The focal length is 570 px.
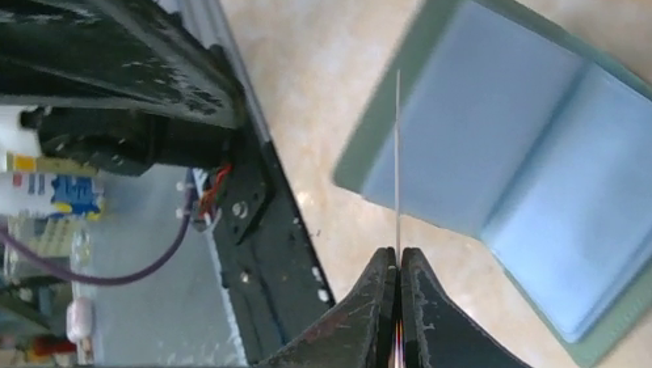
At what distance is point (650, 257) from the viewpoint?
194 mm

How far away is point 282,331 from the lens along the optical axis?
0.419 metres

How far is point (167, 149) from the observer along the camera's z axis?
1.562 feet

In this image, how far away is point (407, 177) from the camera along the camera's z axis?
24.2 cm

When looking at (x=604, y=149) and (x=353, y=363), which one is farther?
(x=604, y=149)

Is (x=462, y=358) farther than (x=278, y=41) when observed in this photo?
No

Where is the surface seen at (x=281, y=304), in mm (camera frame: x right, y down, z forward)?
(-31, 88, 425)

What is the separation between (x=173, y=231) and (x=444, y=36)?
1.518ft

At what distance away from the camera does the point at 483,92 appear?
226 millimetres

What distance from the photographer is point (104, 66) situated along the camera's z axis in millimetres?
140

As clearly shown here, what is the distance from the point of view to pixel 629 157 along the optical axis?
0.207m

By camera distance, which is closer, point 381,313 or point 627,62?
point 381,313

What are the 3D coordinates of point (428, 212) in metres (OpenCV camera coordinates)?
(0.046, 0.013, 0.251)

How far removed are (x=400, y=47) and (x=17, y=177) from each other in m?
0.708

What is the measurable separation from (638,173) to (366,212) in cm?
17.9

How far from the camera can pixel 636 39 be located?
21.1 cm

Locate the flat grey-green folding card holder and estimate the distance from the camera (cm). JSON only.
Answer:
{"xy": [541, 164], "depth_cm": 23.7}

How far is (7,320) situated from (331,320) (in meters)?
4.165
